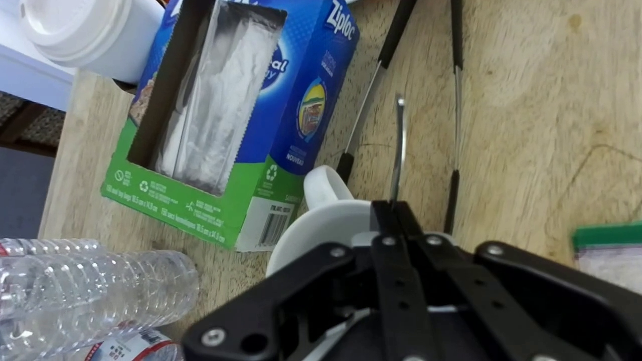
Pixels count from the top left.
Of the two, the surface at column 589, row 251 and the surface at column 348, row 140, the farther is the surface at column 348, row 140.
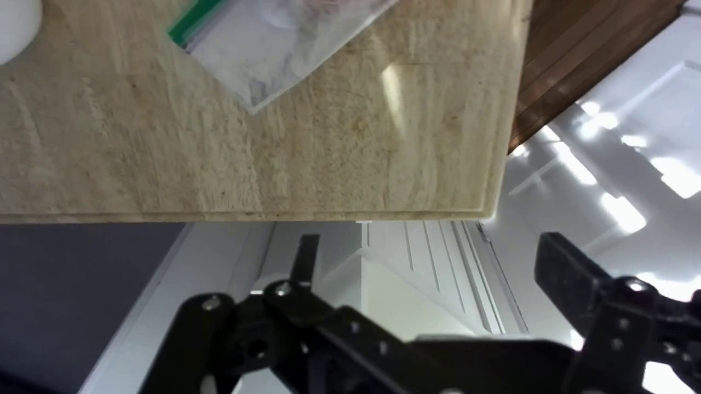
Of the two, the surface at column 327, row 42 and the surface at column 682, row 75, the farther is the surface at column 682, row 75.
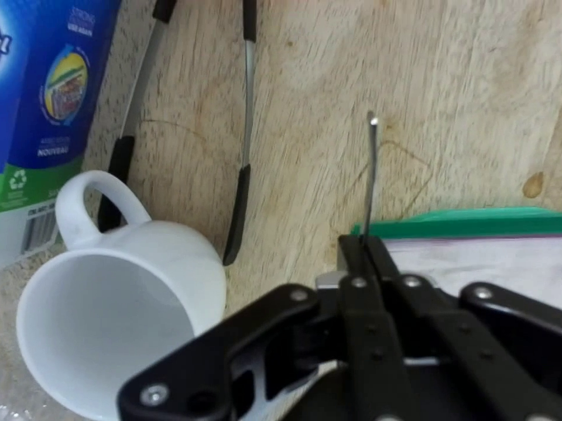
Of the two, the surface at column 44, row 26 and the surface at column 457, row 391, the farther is the surface at column 44, row 26.
